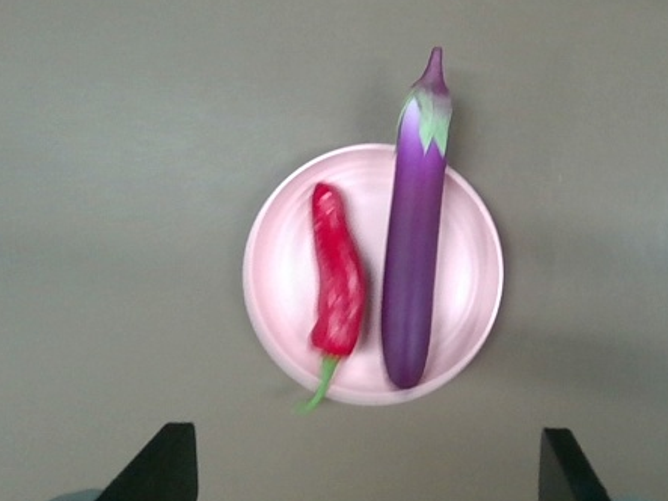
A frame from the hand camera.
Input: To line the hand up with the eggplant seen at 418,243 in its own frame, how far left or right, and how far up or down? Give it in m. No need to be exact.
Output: It's 0.02 metres to the right and 0.04 metres up in the gripper's frame.
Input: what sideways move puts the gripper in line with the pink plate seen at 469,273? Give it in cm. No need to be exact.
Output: Should be 6 centimetres to the right.
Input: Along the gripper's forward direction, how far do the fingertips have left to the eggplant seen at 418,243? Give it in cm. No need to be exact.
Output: 26 centimetres ahead.
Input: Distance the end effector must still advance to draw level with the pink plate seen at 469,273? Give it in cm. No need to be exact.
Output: Roughly 30 centimetres.
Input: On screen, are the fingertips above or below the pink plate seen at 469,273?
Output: In the picture, the fingertips are below the pink plate seen at 469,273.
